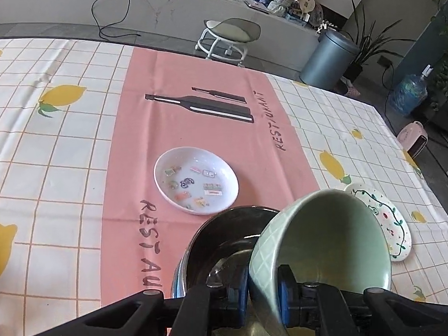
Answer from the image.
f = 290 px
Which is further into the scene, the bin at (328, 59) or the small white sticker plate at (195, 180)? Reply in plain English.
The bin lies farther out.
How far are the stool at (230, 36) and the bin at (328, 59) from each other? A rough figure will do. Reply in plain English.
Roughly 66 centimeters.
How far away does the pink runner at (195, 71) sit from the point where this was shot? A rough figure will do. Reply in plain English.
The pink runner at (195, 71) sits about 49 centimeters away.
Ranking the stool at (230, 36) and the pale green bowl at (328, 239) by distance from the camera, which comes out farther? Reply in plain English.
The stool is the farther one.
